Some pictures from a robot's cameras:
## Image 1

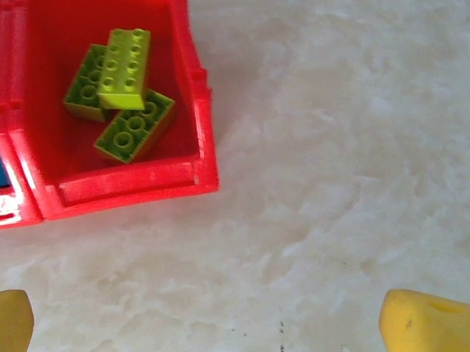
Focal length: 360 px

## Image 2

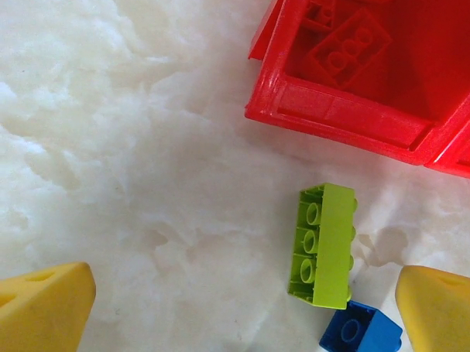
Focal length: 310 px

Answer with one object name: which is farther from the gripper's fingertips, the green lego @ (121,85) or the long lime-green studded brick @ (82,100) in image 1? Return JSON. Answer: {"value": "long lime-green studded brick"}
